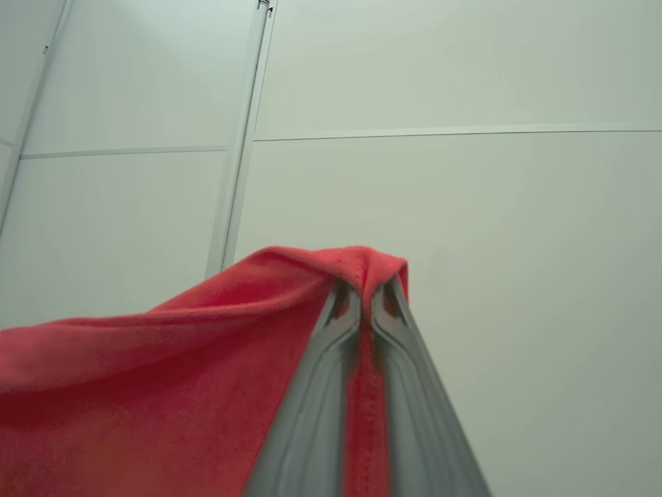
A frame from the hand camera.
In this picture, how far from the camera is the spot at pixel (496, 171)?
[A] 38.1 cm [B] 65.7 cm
[B] 65.7 cm
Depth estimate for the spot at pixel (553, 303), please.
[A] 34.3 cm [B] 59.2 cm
[B] 59.2 cm
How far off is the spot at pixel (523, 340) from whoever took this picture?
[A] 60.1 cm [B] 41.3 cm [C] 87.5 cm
[A] 60.1 cm
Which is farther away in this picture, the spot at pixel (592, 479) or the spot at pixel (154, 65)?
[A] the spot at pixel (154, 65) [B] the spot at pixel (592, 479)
[A] the spot at pixel (154, 65)
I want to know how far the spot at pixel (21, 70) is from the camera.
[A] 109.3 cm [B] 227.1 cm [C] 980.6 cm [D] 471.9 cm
[A] 109.3 cm
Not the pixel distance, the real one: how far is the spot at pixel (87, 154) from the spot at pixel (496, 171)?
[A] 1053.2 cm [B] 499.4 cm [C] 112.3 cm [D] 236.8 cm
[C] 112.3 cm
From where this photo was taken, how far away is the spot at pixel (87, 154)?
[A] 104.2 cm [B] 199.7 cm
[A] 104.2 cm
